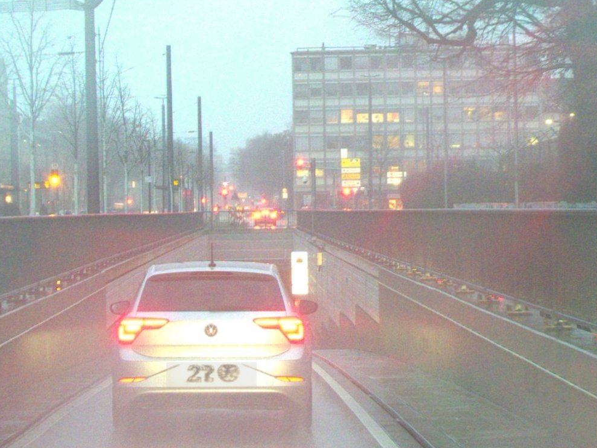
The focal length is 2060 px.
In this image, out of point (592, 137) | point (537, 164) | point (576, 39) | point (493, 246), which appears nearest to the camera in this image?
point (493, 246)

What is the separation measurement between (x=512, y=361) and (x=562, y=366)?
11.6 feet

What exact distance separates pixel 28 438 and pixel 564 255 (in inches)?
190

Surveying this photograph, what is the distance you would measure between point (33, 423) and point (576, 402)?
4.26 m

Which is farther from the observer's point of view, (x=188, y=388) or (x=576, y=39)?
(x=576, y=39)

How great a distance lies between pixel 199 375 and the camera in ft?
53.8

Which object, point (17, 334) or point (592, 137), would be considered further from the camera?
point (592, 137)

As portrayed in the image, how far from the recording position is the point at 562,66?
68047mm

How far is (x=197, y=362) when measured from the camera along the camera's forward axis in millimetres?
16399

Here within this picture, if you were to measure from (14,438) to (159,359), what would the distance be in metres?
1.30

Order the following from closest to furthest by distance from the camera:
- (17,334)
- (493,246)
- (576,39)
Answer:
(17,334) → (493,246) → (576,39)

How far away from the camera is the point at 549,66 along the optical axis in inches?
2670

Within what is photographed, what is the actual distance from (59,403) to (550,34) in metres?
52.6

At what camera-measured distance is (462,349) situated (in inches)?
982

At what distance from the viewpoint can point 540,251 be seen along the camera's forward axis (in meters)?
19.5

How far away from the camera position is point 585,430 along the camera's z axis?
15169 millimetres

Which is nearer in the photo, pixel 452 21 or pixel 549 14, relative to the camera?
pixel 549 14

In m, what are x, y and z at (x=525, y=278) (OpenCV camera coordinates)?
(2.25, 0.54, 20.45)

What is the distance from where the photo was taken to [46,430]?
17.0 metres

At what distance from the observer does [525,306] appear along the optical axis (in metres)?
20.1

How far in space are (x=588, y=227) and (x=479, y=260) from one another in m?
8.76

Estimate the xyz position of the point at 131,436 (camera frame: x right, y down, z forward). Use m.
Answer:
(-1.32, 1.67, 16.36)

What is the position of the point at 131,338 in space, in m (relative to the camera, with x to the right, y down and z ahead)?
(-1.33, 0.91, 16.44)
